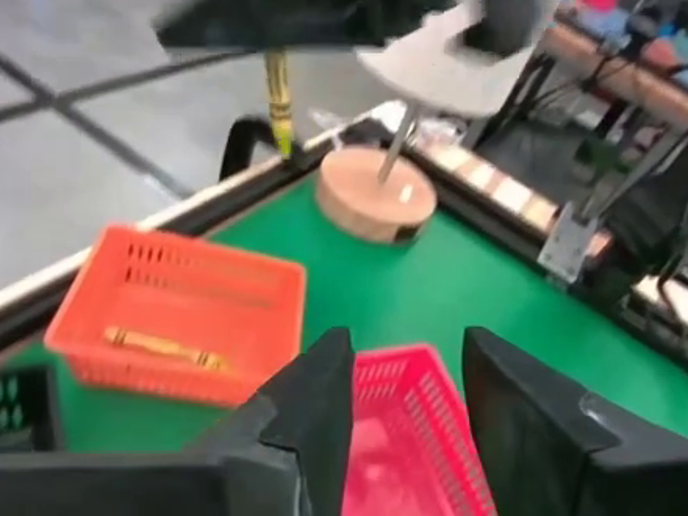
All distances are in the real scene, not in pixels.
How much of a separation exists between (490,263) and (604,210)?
14.2 cm

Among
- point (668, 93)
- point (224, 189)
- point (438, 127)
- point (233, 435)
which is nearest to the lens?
point (233, 435)

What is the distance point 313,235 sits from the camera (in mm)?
527

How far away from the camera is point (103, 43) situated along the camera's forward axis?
2.113 meters

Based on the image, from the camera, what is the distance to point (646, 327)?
58.2 centimetres

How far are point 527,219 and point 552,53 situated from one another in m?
1.126

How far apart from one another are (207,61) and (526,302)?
84.66 inches

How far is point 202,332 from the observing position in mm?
408

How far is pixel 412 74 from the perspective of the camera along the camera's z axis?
1.399 ft

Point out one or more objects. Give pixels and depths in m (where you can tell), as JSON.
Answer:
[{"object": "pink bin", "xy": [396, 449], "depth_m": 0.395}, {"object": "yellow crayon", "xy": [275, 107]}, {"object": "orange bin", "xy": [177, 313], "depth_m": 0.409}]

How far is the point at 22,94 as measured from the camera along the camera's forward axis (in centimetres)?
174.0

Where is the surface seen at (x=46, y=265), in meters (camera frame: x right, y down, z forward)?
(-0.756, 0.018, 1.302)

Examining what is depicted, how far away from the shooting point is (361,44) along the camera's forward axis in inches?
8.77

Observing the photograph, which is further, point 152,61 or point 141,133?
point 152,61

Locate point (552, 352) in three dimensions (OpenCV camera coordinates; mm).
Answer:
(221, 100, 527)

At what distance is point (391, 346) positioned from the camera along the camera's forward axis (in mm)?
463

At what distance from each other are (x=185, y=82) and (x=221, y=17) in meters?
2.109

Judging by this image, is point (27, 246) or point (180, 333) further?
point (27, 246)
